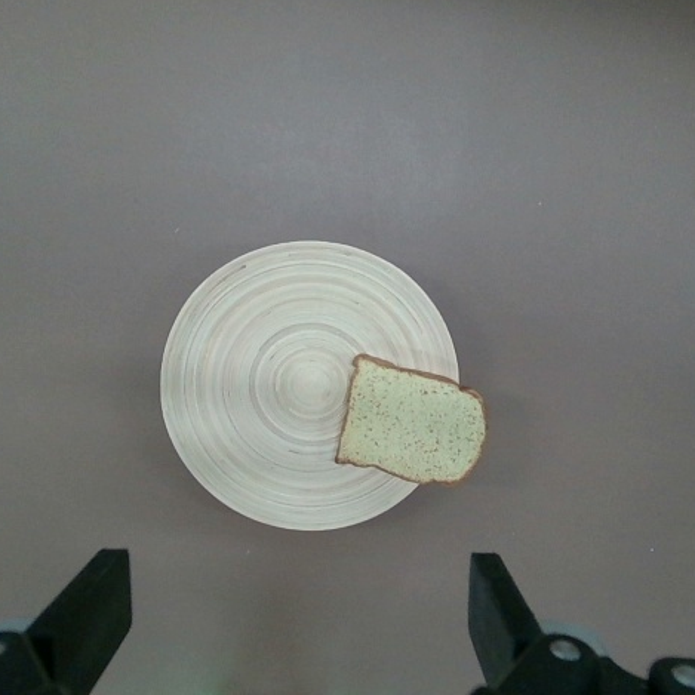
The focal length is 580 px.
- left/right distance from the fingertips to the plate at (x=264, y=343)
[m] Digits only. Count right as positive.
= -0.07
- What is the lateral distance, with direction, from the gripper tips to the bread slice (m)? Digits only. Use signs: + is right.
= 0.09
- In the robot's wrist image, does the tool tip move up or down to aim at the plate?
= up
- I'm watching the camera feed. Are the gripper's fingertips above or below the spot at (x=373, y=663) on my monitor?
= Above
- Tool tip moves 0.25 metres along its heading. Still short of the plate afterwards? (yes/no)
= Yes
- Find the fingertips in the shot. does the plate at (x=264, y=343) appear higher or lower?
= Higher
